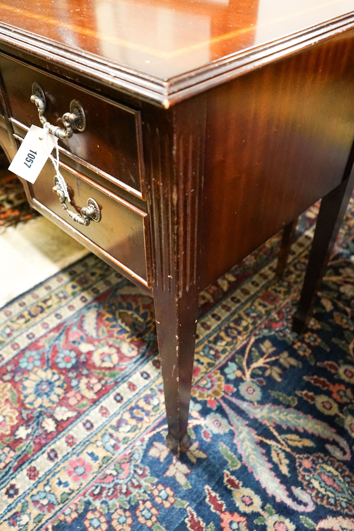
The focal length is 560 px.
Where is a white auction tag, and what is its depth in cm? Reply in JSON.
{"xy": [33, 153], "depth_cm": 94.6}
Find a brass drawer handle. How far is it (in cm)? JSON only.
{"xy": [67, 117], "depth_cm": 82.2}
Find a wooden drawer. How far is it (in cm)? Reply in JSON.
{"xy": [111, 225], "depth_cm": 92.1}
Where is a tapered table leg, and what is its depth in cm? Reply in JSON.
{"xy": [176, 360], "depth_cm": 97.5}
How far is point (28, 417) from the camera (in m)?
1.301
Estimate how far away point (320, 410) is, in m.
1.304
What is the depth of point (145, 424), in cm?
128.4
